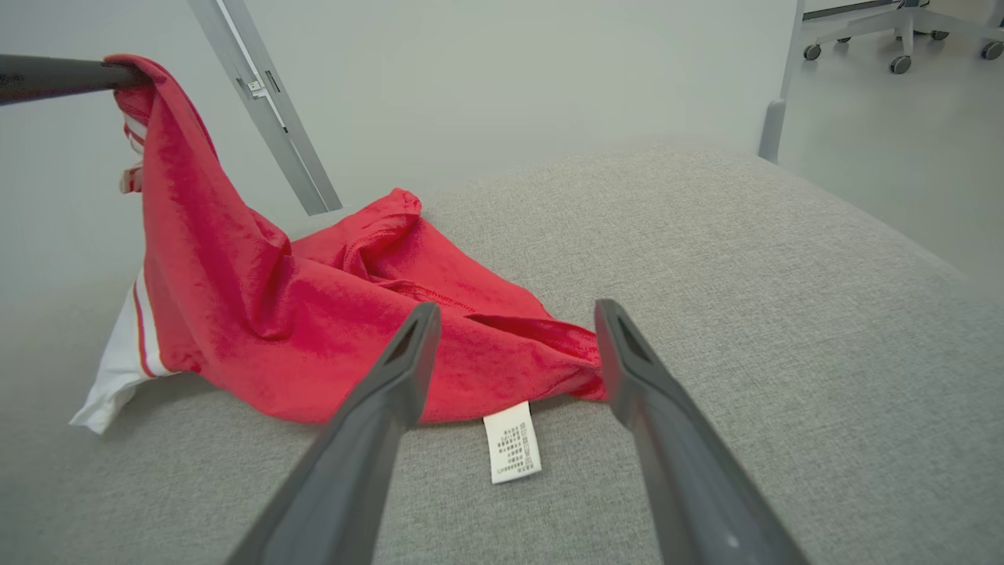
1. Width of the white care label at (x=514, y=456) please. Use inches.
0.9 in
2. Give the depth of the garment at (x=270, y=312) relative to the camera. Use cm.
23.9 cm
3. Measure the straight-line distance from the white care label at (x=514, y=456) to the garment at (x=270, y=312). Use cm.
17.3 cm
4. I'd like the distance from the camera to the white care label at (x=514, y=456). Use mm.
185 mm
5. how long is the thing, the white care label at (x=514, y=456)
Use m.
0.032 m
